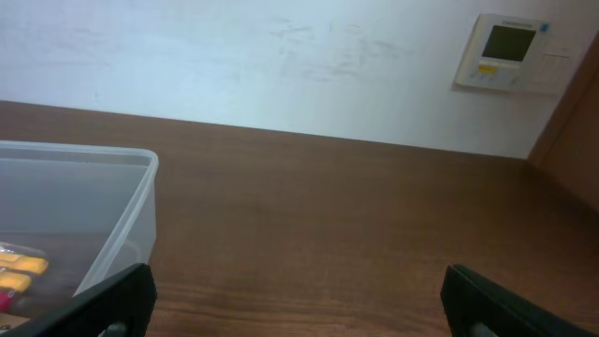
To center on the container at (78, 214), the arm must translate left.
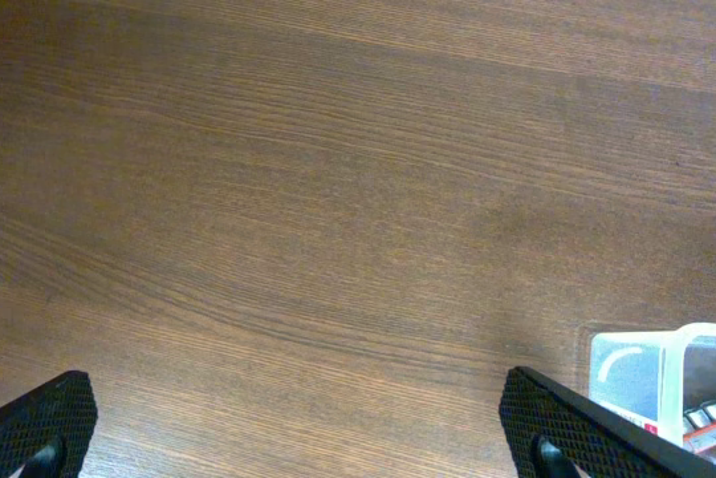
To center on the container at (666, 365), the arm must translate right.
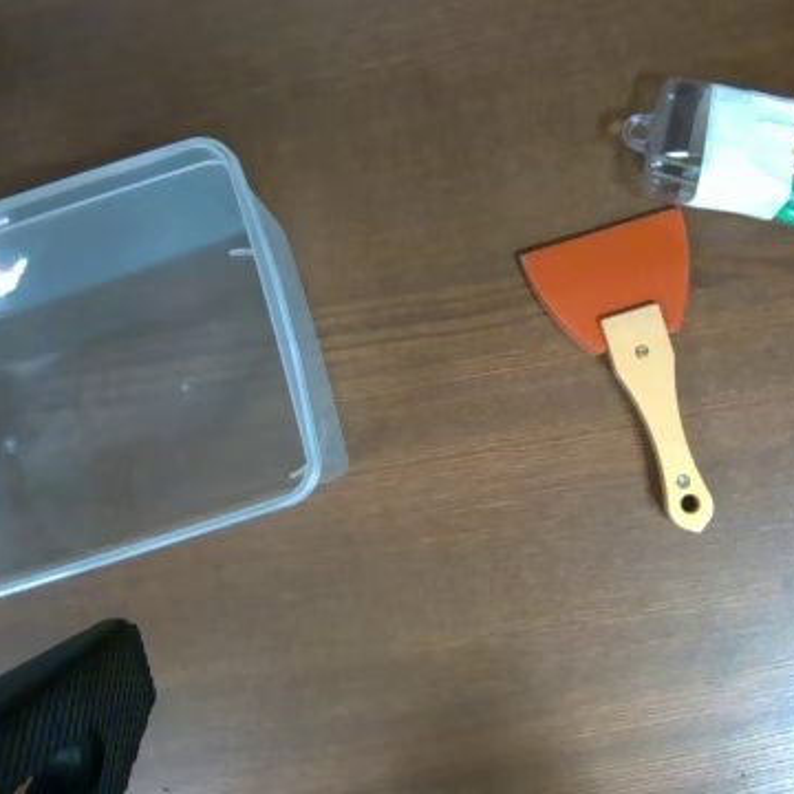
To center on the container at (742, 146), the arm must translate right.
